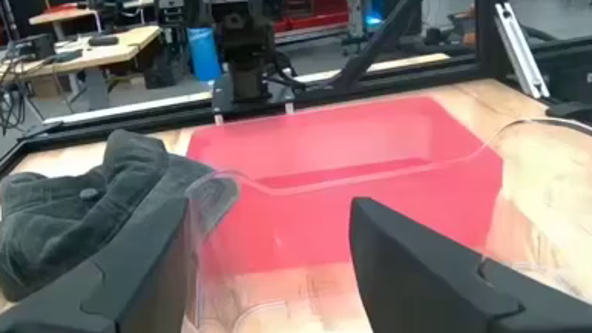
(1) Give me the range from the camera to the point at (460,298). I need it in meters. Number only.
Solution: 0.068
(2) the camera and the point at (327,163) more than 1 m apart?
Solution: no
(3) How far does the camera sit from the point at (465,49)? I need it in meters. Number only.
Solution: 0.880
